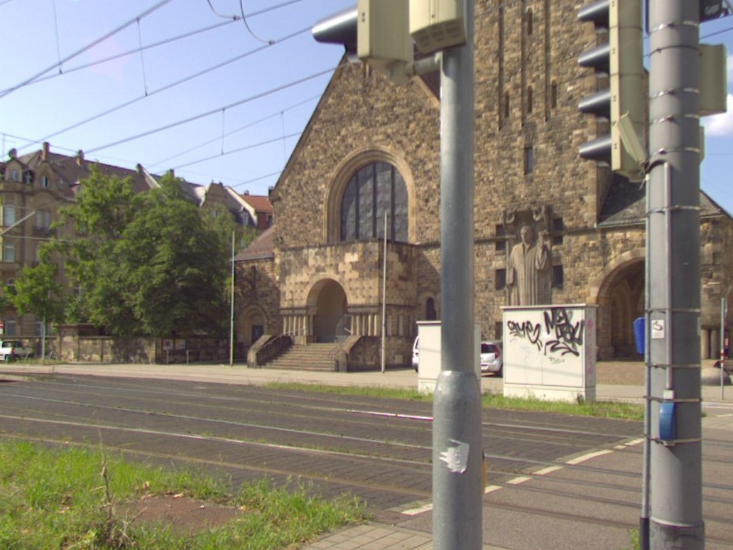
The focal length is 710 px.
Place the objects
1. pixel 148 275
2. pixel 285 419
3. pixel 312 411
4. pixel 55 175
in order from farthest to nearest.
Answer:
pixel 55 175
pixel 148 275
pixel 312 411
pixel 285 419

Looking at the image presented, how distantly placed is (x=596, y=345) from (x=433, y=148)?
13729 mm

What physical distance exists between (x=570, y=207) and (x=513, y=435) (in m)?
25.9

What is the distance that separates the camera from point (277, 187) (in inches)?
1875

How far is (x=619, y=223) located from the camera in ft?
110

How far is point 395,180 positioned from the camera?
4253cm

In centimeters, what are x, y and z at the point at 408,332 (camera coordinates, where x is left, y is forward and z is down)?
(-233, 3993, 314)

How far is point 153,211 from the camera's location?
154 ft

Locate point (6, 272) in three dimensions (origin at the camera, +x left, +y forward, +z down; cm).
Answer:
(3588, 7031, -21)

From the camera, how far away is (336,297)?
43.0 m

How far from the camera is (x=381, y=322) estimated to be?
38.2 meters

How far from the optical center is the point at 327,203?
4505cm

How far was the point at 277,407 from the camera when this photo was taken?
49.5 feet

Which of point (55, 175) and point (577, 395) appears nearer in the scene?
point (577, 395)

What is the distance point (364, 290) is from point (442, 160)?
35.7 metres

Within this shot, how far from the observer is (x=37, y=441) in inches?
391

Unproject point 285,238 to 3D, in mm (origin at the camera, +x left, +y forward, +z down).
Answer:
(5339, 46972, -2317)

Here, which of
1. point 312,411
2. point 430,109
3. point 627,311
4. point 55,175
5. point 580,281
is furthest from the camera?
point 55,175

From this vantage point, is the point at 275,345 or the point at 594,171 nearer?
the point at 594,171

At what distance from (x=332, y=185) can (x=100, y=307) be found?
16796 mm

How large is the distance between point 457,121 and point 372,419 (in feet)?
35.9

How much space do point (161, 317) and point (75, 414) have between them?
1227 inches

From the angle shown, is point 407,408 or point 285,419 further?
point 407,408
